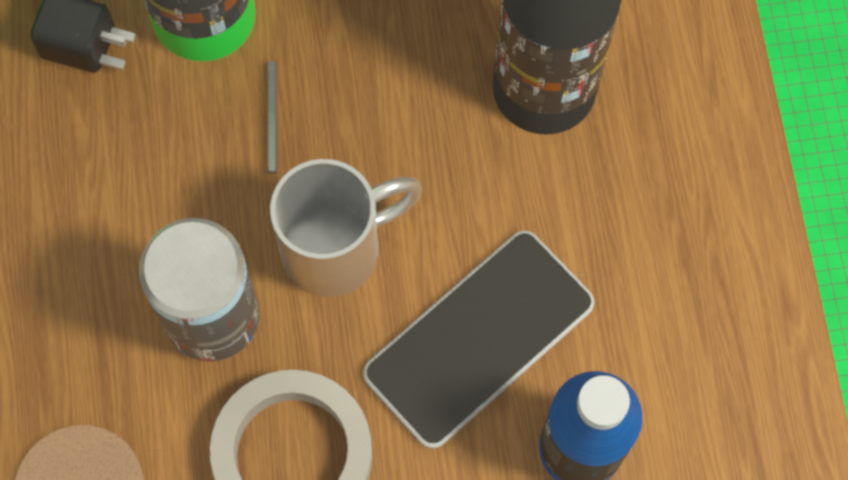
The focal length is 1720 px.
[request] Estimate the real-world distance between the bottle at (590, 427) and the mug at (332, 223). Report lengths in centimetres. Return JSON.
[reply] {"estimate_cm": 26.8}
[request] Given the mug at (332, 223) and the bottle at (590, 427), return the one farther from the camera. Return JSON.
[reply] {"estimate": "mug"}
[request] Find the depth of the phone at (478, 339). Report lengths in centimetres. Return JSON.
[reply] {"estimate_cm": 117.8}
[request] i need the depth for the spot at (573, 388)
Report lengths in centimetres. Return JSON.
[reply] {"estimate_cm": 105.6}
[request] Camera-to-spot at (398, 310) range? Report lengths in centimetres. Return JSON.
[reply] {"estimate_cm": 119.2}
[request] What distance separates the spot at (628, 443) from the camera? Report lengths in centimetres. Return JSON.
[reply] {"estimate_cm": 105.6}
